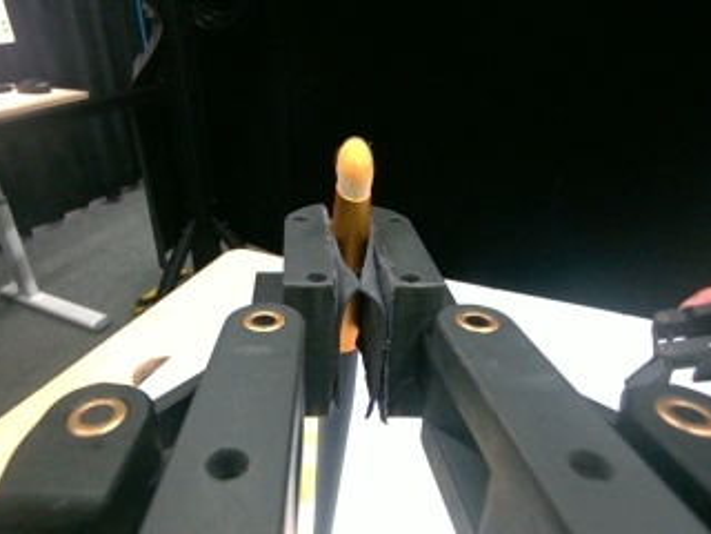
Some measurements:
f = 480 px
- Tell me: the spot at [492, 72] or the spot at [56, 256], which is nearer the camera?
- the spot at [492, 72]
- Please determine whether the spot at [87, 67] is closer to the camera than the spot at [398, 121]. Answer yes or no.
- no
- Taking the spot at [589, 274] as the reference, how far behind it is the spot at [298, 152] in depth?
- 20.7 centimeters
